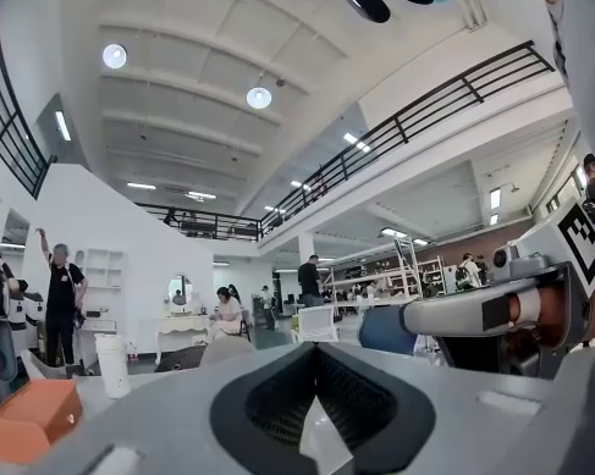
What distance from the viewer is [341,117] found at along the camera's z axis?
5000 millimetres

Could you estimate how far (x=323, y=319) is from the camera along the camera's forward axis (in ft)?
6.950

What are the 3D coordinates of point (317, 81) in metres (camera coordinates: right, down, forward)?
(0.462, -4.345, 4.272)

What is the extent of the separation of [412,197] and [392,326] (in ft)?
9.918

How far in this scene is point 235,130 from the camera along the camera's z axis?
557.5 centimetres

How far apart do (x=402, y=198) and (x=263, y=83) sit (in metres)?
4.625

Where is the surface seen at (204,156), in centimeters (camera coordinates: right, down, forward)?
(-343.9, -299.8, 625.9)

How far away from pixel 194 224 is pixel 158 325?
3573mm

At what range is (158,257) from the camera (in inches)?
118.93

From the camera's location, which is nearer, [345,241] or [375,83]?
[375,83]

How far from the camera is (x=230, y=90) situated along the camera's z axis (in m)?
4.304

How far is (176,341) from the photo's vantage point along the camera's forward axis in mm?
2656

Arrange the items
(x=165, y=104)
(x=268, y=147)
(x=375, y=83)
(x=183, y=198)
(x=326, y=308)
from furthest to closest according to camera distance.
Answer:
(x=183, y=198) > (x=268, y=147) > (x=165, y=104) > (x=375, y=83) > (x=326, y=308)

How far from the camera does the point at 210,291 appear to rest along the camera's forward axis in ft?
11.395

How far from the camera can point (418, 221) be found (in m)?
4.493

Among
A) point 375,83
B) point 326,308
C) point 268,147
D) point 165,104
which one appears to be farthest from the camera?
point 268,147

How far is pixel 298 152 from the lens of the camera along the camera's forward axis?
5105 millimetres

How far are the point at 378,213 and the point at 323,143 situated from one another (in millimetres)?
3743

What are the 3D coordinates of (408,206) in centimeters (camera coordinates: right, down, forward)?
(246.6, -71.7, 368.8)

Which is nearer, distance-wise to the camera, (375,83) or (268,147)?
(375,83)

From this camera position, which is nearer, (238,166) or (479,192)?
(479,192)

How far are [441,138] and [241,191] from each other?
7.576 metres

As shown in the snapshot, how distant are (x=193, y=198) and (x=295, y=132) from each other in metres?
5.587
